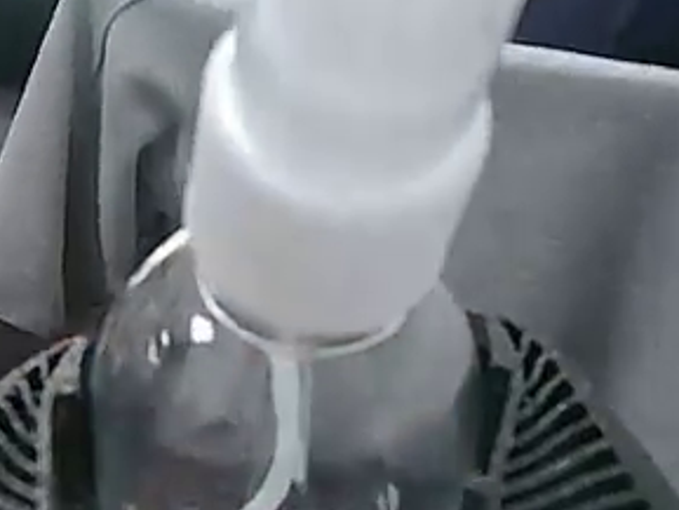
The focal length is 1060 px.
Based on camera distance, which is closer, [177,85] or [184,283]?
[184,283]

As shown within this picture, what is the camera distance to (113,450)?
113 mm

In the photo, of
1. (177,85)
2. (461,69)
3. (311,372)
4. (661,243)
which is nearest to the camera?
(461,69)

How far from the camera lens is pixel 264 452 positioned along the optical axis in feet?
0.341

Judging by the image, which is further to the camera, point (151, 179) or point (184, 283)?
point (151, 179)

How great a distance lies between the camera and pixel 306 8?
0.074 metres

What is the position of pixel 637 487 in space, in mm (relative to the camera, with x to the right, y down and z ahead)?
(26, 20, 97)

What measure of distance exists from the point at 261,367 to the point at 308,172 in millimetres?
24

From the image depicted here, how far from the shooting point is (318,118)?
0.080 metres

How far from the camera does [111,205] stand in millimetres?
602

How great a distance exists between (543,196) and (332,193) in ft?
1.375

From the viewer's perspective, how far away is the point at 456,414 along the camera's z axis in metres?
0.113

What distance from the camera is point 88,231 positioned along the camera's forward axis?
614 mm

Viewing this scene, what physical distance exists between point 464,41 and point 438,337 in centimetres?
4.1

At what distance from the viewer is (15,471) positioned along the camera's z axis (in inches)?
3.90

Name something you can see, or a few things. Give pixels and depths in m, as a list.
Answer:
- bottle (278, 428): 0.103 m

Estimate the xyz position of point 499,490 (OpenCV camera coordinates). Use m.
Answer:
(0.014, 0.021, 0.099)

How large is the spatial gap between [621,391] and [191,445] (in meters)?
0.436
